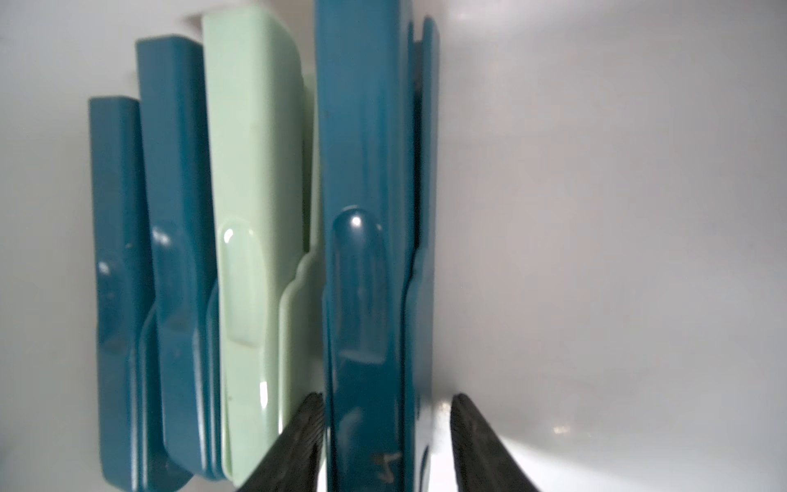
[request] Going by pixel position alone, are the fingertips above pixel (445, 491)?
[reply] yes
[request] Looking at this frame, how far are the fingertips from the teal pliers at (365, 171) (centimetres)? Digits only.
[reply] 7.5
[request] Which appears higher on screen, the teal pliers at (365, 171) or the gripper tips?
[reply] the teal pliers at (365, 171)
